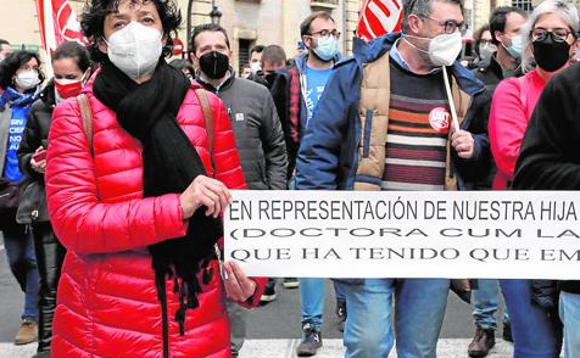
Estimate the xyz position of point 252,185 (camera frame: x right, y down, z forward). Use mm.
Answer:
(-238, 43, 6271)

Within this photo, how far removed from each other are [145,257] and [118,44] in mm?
647

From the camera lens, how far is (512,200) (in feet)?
10.3

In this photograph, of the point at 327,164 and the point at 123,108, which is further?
the point at 327,164

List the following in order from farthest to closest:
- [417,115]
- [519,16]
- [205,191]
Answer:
[519,16], [417,115], [205,191]

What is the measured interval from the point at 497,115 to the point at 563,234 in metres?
1.20

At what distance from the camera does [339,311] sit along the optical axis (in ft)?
21.7

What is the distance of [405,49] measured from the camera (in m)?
4.16

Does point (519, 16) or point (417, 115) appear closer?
point (417, 115)

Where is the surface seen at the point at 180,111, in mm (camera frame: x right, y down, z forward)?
(-334, -207, 2998)

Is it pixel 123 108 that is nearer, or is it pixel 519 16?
pixel 123 108

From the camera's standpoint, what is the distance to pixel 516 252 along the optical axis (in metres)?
3.16

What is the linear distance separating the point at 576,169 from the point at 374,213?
2.27 ft

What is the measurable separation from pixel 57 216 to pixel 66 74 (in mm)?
2574

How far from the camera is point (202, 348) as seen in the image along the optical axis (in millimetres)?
2910

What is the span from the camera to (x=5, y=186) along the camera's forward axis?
6305 millimetres

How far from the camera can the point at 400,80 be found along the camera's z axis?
4.11m

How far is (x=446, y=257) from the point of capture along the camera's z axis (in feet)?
10.6

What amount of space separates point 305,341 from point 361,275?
2781mm

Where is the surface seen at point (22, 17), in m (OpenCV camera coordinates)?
(-6.22, -3.76, 22.83)

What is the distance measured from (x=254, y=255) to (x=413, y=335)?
1.13 meters

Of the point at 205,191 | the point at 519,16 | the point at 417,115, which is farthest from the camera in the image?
the point at 519,16

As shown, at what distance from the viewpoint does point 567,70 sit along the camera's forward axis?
295 cm
